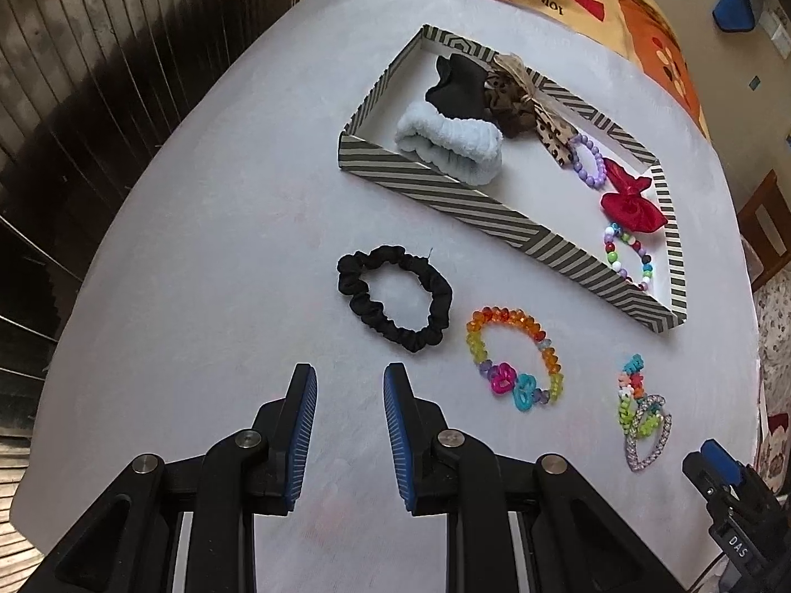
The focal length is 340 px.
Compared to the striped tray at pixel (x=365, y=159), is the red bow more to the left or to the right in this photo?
Right
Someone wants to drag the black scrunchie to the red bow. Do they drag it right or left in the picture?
Right
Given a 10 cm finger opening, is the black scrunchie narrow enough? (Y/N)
Y
